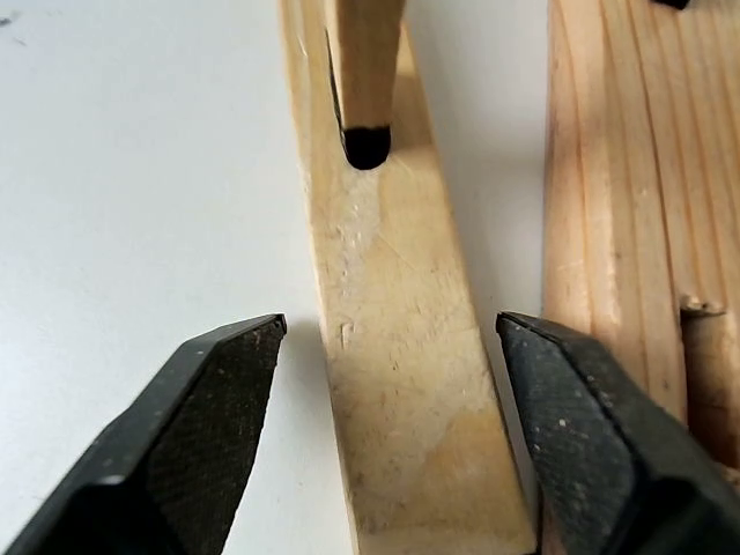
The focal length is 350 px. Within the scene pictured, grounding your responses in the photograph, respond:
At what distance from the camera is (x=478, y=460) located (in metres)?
0.08

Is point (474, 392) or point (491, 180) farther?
point (491, 180)

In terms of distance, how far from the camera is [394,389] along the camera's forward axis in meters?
0.08

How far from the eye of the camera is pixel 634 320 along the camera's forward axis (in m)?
0.09

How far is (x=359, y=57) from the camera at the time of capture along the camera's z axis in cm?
6.4

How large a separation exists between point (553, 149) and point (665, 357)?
0.07 meters

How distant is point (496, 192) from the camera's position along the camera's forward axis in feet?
0.39

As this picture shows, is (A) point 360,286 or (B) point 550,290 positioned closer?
(A) point 360,286

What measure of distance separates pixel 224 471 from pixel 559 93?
0.492 ft

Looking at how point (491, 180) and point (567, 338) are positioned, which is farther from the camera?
point (491, 180)

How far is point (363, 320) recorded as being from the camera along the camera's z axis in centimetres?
8.7

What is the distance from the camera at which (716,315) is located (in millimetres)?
96

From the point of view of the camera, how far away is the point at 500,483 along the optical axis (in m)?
0.08

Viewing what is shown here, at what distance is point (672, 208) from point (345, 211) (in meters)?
0.09

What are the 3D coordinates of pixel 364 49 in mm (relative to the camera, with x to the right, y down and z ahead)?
(-3, -44, 62)

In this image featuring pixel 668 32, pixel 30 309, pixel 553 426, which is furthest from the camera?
pixel 668 32

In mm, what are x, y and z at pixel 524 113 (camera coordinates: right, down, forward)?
(51, -67, 126)

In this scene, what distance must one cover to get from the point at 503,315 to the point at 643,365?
0.04 metres

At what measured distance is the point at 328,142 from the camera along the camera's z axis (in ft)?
0.31

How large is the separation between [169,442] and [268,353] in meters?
0.04

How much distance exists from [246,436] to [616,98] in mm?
141

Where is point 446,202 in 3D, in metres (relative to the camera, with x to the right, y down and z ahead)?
(0.017, -0.026, 0.094)

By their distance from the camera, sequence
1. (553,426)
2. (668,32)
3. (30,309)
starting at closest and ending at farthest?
(553,426), (30,309), (668,32)
